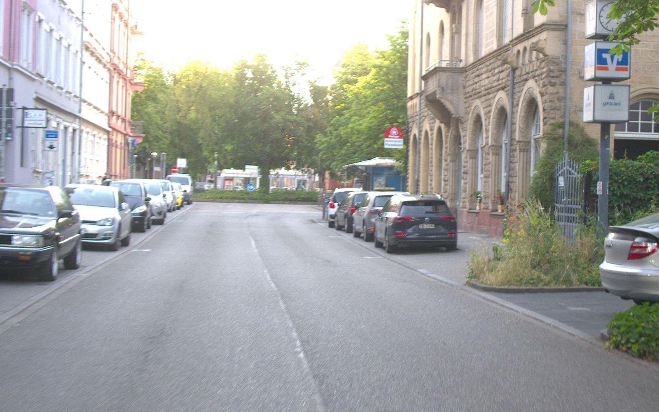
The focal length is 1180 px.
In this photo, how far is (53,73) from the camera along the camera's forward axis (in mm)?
44568

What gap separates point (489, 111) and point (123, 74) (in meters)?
38.8

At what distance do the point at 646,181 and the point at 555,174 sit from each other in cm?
313

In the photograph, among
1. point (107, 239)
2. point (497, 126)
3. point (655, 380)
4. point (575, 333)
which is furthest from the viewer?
point (497, 126)

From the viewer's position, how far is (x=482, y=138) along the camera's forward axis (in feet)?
124

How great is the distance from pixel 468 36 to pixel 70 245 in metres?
24.6

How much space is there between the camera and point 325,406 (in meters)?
8.13

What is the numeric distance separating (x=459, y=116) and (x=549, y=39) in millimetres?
12778

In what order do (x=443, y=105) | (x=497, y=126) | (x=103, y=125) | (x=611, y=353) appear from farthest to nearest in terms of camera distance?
(x=103, y=125) → (x=443, y=105) → (x=497, y=126) → (x=611, y=353)

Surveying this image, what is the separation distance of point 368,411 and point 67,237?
1069 cm

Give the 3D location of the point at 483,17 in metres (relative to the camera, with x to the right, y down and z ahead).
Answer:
(5.01, -5.90, 37.87)

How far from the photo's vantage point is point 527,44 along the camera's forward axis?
1238 inches

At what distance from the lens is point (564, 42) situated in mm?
28585

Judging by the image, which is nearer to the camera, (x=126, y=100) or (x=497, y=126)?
(x=497, y=126)

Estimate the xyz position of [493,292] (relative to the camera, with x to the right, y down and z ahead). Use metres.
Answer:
(2.55, 1.37, 18.03)

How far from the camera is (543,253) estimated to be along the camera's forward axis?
756 inches

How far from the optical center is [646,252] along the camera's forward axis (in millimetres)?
13649

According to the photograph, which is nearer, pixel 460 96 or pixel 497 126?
pixel 497 126

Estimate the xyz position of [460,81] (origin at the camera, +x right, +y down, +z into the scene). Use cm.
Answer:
(439, -393, 3873)

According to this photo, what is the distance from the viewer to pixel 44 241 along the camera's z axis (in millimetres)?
16944

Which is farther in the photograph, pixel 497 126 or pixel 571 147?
pixel 497 126

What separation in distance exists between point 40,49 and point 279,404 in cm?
3543

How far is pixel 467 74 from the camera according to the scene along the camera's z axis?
127 feet
